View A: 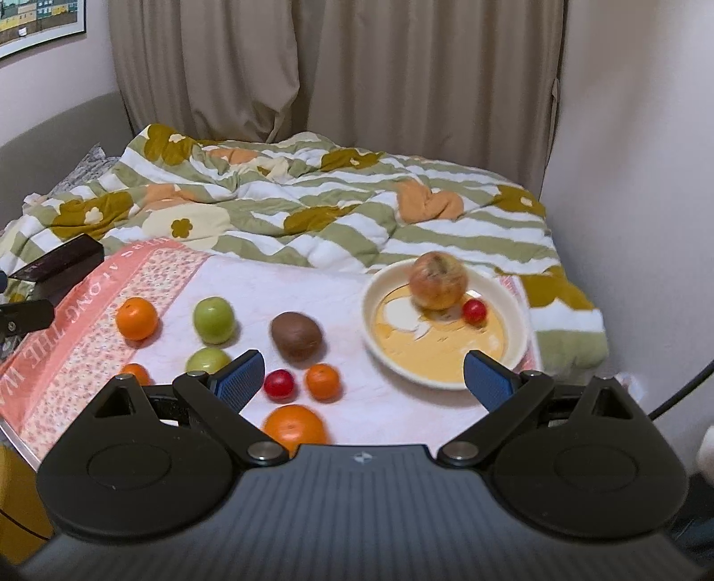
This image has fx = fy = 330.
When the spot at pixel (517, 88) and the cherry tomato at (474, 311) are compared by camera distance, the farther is the spot at pixel (517, 88).
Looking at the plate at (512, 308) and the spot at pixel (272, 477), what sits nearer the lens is the spot at pixel (272, 477).
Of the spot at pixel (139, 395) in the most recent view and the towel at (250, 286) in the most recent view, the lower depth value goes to the spot at pixel (139, 395) in the most recent view.
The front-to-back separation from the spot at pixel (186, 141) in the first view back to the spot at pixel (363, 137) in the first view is 38.1 cm.
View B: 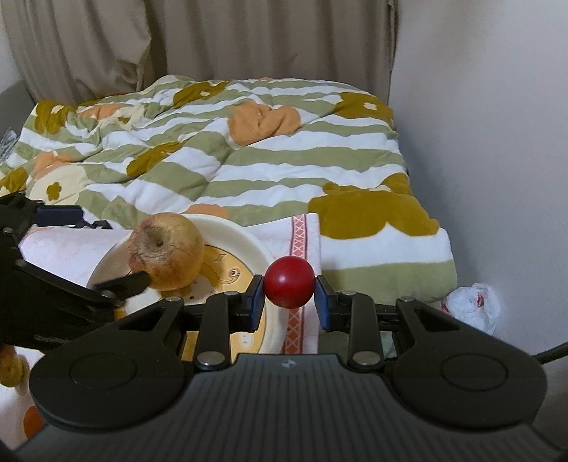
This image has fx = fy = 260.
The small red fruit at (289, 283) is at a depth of 13.1 cm.
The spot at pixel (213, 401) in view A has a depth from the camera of 7.5 cm.
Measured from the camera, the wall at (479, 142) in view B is 49.4 cm away.
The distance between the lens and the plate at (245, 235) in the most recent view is 24.4 cm.
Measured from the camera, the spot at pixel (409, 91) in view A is 125.6 cm away.
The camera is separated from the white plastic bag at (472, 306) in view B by 46.3 cm.
